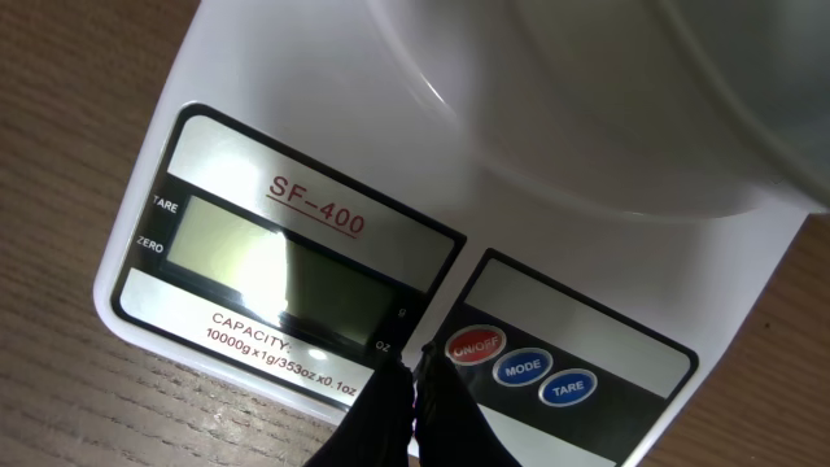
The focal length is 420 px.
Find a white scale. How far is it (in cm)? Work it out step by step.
Location: (327, 240)
Endpoints: (148, 130), (716, 362)
Size in the image = √((716 - 148)² + (362 - 130)²) = 614 px
Physical size ≈ 15.1 cm
Depth = focal length · physical size / size in the image = 420 · 15.1 / 614 = 10.3 cm
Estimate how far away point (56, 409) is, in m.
0.12
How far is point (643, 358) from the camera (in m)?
0.11
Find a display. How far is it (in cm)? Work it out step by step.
Location: (301, 289)
Endpoints: (178, 228), (376, 328)
Size in the image = √((376 - 178)² + (328 - 228)²) = 222 px
Physical size ≈ 5.1 cm
Depth = focal length · physical size / size in the image = 420 · 5.1 / 222 = 9.6 cm
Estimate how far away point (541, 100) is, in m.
0.09
